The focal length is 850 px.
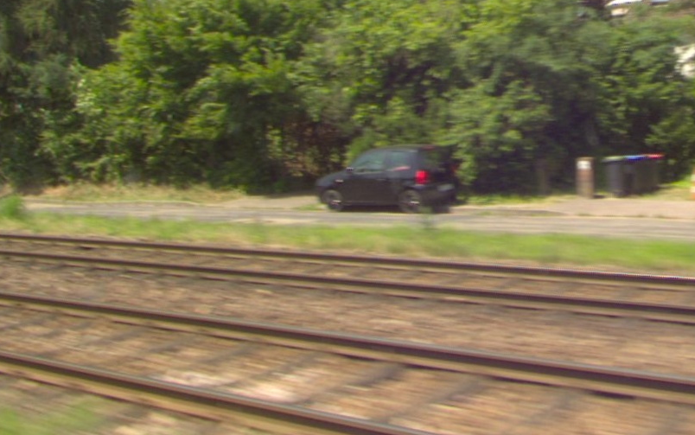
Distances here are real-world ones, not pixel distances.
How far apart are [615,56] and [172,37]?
12.8 metres

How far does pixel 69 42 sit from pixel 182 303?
1075 inches

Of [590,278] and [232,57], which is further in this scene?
[232,57]

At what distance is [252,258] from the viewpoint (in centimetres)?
1237

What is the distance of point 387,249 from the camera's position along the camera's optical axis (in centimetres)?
1203

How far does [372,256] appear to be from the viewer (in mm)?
11059

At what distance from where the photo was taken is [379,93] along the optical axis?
23285 millimetres

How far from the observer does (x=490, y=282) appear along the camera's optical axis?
30.8ft

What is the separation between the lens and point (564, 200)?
62.4 ft

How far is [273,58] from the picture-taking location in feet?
78.7

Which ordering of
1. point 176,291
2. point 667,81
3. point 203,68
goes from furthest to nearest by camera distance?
point 203,68, point 667,81, point 176,291

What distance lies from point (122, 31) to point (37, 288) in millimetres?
25129

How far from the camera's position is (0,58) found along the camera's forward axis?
110 feet

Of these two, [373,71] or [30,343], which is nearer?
[30,343]

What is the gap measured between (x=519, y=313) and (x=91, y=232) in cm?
1093

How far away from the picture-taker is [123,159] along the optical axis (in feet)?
100

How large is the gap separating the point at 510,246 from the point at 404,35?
12014mm

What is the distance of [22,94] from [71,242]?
22.4 metres

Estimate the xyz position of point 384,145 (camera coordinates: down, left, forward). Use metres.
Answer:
(-1.78, -0.99, 22.26)

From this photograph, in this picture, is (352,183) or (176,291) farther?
(352,183)

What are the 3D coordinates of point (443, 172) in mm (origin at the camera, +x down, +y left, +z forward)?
(-995, -2213, 19538)

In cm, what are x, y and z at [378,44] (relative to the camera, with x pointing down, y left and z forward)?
(-452, -86, 2317)

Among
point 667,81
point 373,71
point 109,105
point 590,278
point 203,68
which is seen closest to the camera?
point 590,278
